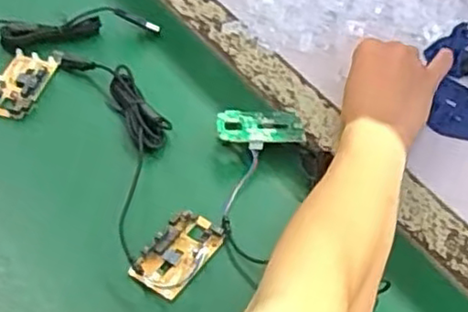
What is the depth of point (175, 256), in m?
0.516
